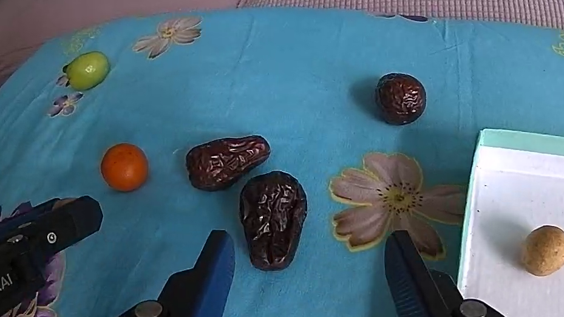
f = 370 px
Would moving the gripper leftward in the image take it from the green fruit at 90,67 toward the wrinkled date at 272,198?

no

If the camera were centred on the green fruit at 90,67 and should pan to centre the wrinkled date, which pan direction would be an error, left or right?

left

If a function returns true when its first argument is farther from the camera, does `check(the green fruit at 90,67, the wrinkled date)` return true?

yes

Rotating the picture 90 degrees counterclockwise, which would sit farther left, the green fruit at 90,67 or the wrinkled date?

the green fruit

